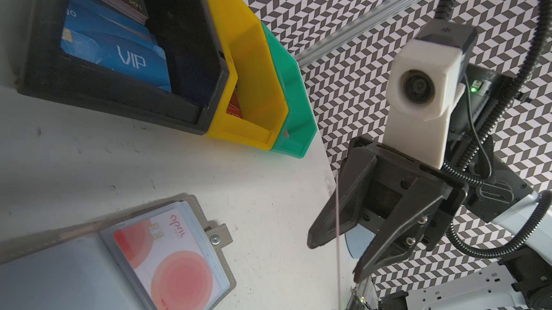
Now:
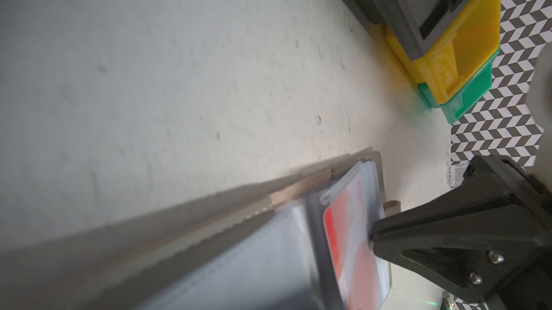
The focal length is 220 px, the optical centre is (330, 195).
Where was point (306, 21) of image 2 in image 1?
[88, 138]
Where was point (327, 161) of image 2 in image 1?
[128, 209]
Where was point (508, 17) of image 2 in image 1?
[341, 76]
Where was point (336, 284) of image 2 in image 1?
[137, 279]
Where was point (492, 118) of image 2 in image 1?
hidden
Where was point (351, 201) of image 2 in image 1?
[153, 228]
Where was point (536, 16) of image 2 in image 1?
[357, 74]
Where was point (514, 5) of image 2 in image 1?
[342, 68]
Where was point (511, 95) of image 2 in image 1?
[361, 126]
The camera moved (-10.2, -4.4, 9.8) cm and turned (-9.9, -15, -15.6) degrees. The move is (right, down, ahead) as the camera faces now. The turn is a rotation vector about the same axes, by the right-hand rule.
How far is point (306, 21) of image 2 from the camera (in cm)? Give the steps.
In image 1: (88, 138)
Lens distortion: small, but non-square pixels can throw off triangulation
Estimated depth: about 8.9 cm
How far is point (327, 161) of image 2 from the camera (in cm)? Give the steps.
In image 1: (128, 209)
Lens distortion: small
Without the rotation = (128, 209) rotated by (9.9, 15, 15.6) degrees = (219, 132)
Parallax in x = 219 - 327 = -108 px
Pixels from centre = 219 - 330 = -111 px
Depth = (focal length * move right - pixels from centre * move ahead) / parallax = (220 * (-10.2) - (-111) * 9.8) / (-108) = (-2244 - (-1087.8)) / (-108) = -1156.2 / (-108) = 10.7 cm
